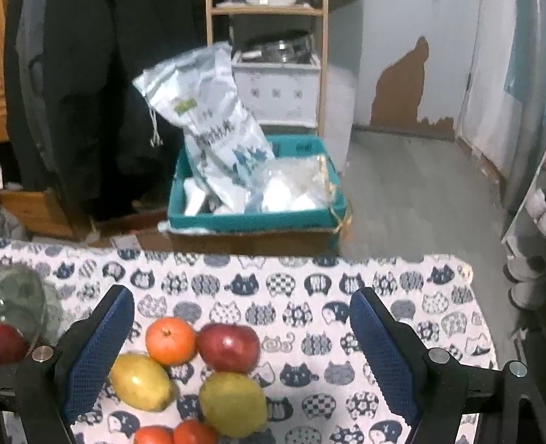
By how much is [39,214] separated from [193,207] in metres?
0.672

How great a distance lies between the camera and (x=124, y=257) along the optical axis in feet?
1.473

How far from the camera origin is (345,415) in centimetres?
31.4

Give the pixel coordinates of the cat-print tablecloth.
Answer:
[306,286]

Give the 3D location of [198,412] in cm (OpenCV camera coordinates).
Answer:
(-8.1, 22.7, 31.1)

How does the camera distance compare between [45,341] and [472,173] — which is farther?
[472,173]

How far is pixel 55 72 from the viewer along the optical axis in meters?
0.464

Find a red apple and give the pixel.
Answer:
(1, 343)

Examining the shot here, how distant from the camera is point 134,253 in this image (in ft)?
1.495

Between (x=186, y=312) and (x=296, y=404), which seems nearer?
(x=296, y=404)

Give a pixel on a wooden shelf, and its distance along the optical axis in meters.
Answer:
(266, 9), 0.630 meters

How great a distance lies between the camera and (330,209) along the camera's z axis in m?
0.589

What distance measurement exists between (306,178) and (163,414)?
48.6 centimetres

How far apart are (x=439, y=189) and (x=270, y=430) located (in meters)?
1.313

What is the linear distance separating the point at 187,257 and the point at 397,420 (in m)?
0.374

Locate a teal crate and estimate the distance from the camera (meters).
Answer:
(251, 211), 0.626 meters

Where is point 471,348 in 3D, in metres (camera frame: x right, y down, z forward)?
(0.280, 0.176, 0.343)

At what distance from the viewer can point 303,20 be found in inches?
33.86

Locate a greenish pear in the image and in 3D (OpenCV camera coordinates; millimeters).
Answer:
[233,405], at (-35, 186, 275)

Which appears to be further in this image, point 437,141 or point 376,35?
point 437,141

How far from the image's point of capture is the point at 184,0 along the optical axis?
618mm

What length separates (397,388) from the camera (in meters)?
0.075

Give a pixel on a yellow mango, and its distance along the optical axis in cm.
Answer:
[141,381], 27.9 cm
